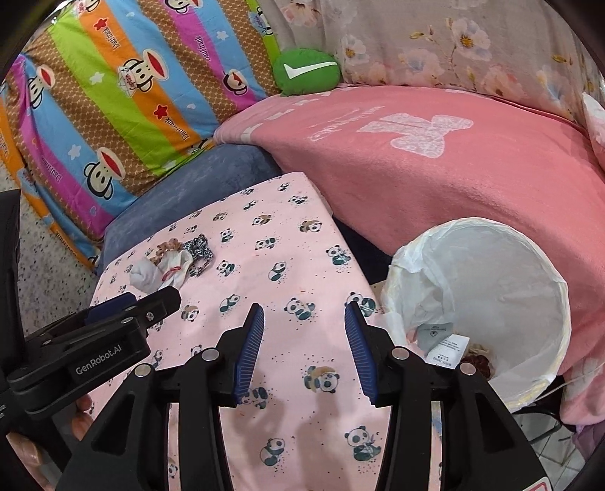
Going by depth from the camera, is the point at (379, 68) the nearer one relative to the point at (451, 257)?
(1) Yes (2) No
2
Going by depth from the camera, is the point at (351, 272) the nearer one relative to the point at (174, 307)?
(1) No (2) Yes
1
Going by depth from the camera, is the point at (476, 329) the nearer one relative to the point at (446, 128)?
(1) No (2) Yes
2
